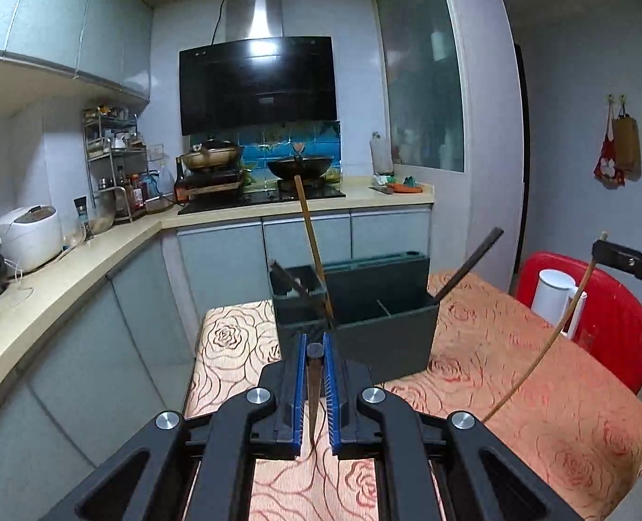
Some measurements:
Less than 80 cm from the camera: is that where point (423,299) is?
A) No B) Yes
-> B
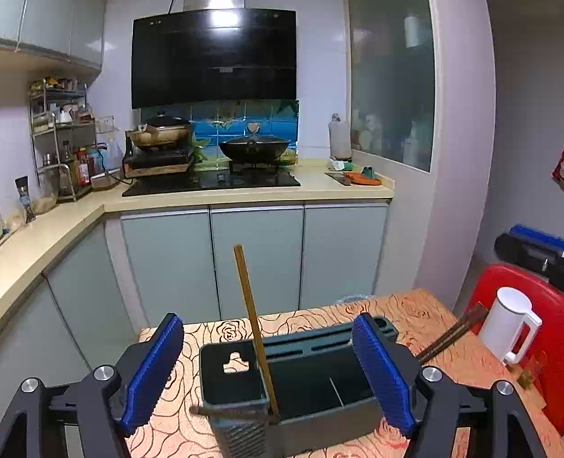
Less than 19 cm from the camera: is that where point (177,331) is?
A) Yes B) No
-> A
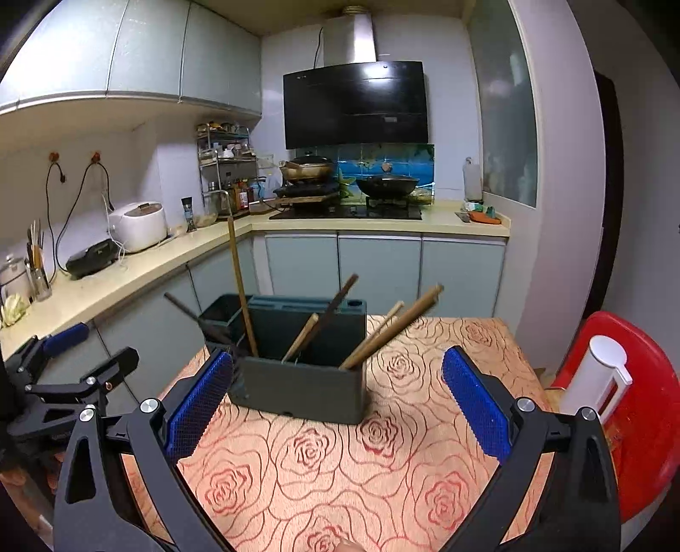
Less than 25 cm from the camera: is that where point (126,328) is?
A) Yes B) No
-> B
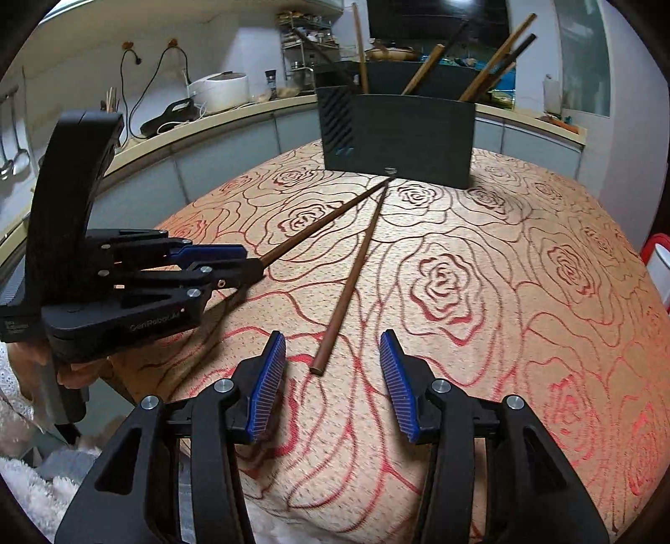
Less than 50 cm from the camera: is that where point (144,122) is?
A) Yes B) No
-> B
